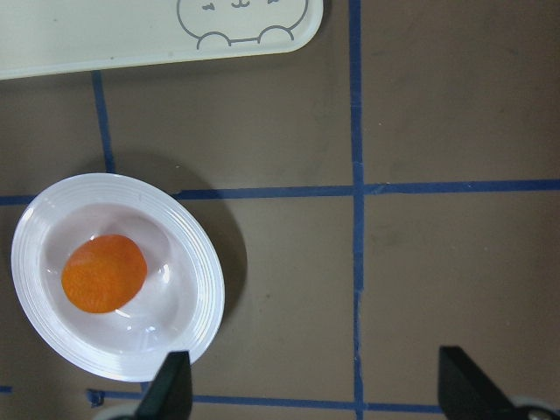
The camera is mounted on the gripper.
Q: Depth of the spot at [95, 339] from the viewer?
Options: 31.0in | 17.4in | 98.5in | 55.2in
A: 17.4in
Q: Depth of the spot at [319, 248] from the viewer?
Options: 16.0in | 32.6in
A: 16.0in
Q: Depth of the spot at [396, 115] from the viewer?
Options: 14.3in | 25.5in | 4.5in | 8.1in
A: 14.3in
Q: Depth of the spot at [174, 167] from the viewer?
Options: 10.5in | 15.9in | 7.0in
A: 15.9in
